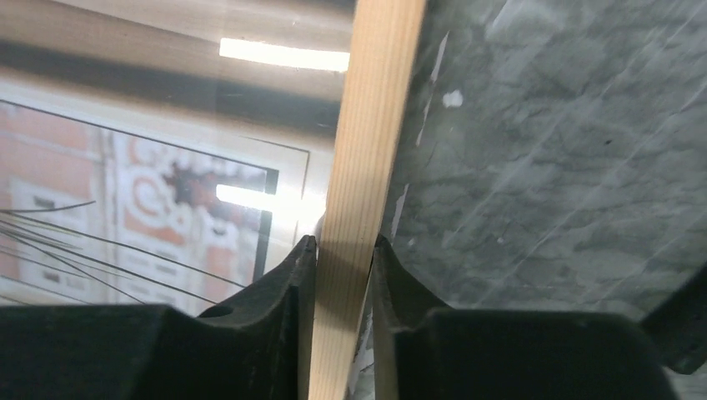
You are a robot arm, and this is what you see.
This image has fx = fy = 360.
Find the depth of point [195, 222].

167 mm

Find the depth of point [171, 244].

173 mm

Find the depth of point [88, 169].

169 mm

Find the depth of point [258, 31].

137 mm

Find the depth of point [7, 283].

206 mm

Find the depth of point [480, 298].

157 mm

